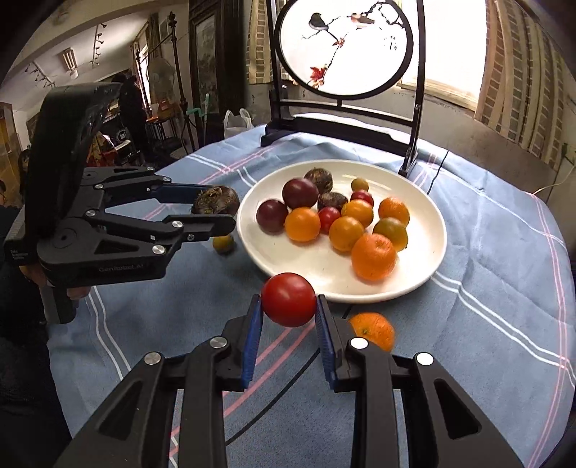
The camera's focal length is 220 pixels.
- How far away from the viewer does the spot at pixel (247,394) sit?
- Approx. 0.145 meters.
- How do the spot at pixel (322,322) and the spot at pixel (354,98) compare, which is closer to the camera?
- The spot at pixel (322,322).
- What's the depth to the red tomato at (289,300)?
- Approx. 0.110 meters.
